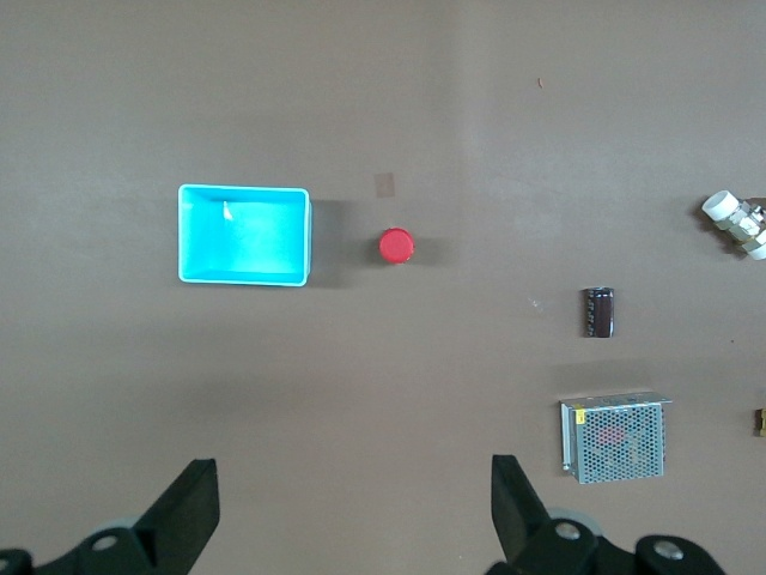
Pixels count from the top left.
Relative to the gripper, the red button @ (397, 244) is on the right.
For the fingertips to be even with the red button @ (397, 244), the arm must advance 359 millimetres.
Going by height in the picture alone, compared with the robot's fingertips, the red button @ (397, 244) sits higher.
